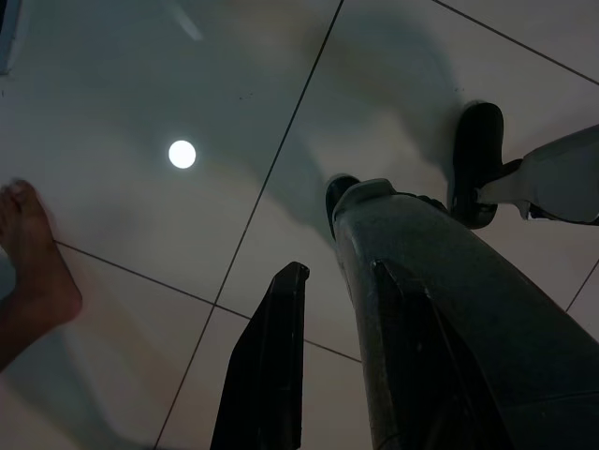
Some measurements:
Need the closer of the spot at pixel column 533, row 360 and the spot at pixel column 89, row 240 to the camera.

the spot at pixel column 533, row 360

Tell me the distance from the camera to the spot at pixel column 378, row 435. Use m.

roughly 0.09 m

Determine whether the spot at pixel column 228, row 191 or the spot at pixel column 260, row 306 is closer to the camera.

the spot at pixel column 260, row 306

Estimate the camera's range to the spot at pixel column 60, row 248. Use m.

roughly 0.60 m

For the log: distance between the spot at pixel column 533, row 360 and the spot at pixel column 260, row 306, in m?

roughly 0.07 m

